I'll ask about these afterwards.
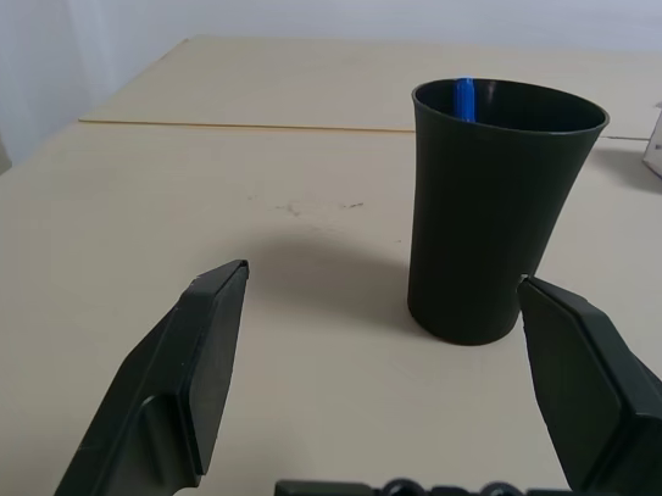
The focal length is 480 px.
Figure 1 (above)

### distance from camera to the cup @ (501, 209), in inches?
7.8in

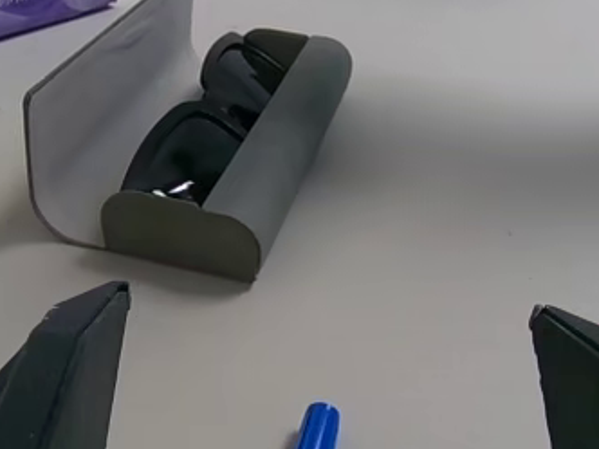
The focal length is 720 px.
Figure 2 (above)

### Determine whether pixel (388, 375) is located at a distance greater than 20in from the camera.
no

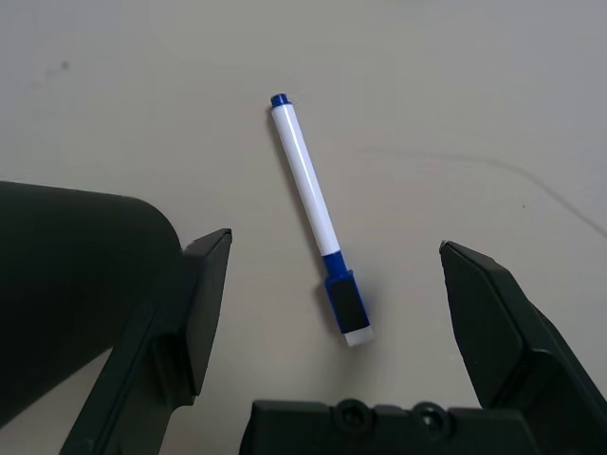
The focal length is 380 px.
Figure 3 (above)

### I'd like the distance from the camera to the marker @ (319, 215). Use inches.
6.7in

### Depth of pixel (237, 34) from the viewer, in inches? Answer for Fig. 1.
46.9in

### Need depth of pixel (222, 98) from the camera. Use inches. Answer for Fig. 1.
24.3in

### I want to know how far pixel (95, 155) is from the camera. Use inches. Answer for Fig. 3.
7.4in

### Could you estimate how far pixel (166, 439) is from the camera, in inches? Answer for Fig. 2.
7.8in

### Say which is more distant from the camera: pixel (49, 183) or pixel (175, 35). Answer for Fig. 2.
pixel (175, 35)

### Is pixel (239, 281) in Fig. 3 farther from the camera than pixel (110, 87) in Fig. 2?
no

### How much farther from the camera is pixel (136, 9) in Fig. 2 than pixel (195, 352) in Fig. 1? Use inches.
8.2in

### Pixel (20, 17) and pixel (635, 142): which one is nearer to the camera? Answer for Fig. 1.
pixel (635, 142)

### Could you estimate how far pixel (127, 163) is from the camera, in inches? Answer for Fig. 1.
17.3in

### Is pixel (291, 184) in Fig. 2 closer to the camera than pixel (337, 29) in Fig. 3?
no

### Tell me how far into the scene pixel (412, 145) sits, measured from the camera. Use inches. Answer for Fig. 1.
19.5in

